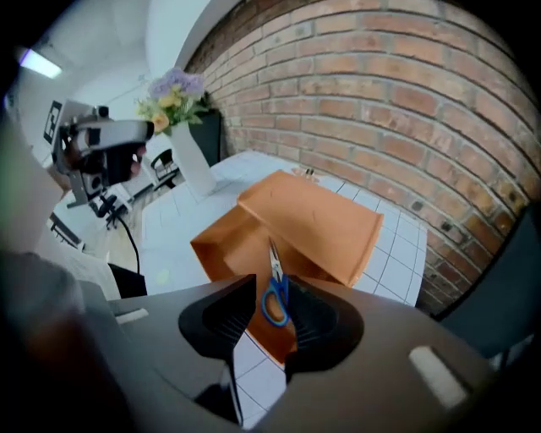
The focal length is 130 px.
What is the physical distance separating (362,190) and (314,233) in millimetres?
279

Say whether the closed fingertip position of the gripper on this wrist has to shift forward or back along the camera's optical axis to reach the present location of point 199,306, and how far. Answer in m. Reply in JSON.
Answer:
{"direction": "back", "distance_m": 0.060}

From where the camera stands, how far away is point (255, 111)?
0.462 m

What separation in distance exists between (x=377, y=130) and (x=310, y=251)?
32.4cm

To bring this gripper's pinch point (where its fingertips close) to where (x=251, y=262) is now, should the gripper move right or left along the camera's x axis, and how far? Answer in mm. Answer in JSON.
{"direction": "left", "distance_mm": 30}

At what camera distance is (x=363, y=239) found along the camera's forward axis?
160mm

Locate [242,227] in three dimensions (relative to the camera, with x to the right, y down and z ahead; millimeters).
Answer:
(-64, 30, 276)

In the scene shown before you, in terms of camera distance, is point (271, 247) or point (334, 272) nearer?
point (334, 272)

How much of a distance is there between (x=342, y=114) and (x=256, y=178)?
32.9cm

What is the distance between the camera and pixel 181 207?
1.210 feet

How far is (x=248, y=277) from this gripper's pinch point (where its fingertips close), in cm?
1.4

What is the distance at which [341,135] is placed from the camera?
297 mm

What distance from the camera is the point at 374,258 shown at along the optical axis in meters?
0.203

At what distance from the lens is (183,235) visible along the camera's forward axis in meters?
0.289

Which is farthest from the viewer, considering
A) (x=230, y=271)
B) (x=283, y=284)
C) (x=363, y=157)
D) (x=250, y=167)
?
(x=250, y=167)

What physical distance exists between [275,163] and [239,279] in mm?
488

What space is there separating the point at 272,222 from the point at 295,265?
86 mm

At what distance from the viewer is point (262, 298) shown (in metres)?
0.182

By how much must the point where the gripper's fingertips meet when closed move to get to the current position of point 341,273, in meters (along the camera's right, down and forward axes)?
(0.094, 0.021, 0.030)

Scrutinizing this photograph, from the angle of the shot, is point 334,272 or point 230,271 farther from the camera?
point 230,271

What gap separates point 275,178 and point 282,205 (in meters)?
0.087

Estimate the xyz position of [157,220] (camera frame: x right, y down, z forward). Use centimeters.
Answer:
(-37.4, 2.3, 33.8)

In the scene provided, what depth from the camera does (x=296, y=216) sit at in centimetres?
20.6

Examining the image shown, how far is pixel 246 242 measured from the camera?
257mm

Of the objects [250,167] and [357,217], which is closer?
[357,217]

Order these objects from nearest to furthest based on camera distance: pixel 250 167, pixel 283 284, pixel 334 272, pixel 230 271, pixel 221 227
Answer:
pixel 334 272, pixel 283 284, pixel 230 271, pixel 221 227, pixel 250 167

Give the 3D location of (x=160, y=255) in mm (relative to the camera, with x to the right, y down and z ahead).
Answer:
(-275, 105, 249)
